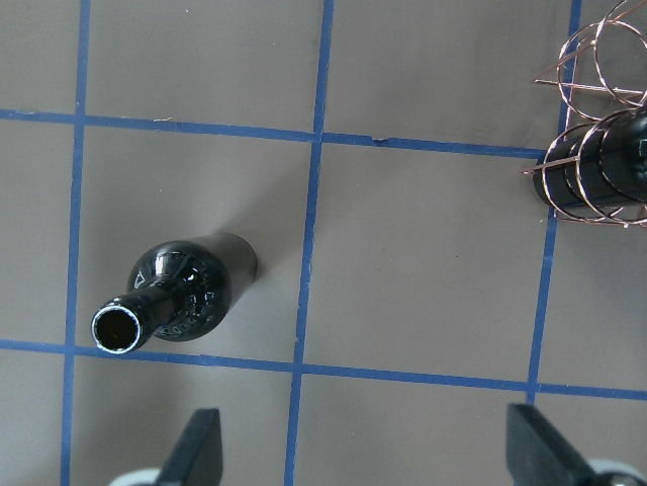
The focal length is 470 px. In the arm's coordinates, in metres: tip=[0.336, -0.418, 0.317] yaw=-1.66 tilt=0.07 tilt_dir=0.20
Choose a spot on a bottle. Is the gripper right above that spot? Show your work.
Bottle: pixel (185, 282)
Where the gripper would land: (344, 290)
Offset right in the picture ~ -0.107 m
Offset up in the picture ~ 0.031 m
Picture right, in the arm's axes = (cos(yaw), sin(yaw)) = (cos(-1.66), sin(-1.66)) = (-0.089, -0.996)
Picture up, in the arm's axes = (-sin(yaw), cos(yaw)) = (0.996, -0.089)
Move = offset right * picture right + offset up * picture up = -0.107 * (-0.089, -0.996) + 0.031 * (0.996, -0.089) = (0.040, 0.104) m
New position = tip + move = (0.336, -0.418) + (0.040, 0.104) = (0.376, -0.314) m
Length of the move = sqrt(0.040**2 + 0.104**2) = 0.111 m
Lined up (within 0.02 m)? 0.111 >= 0.02, so no
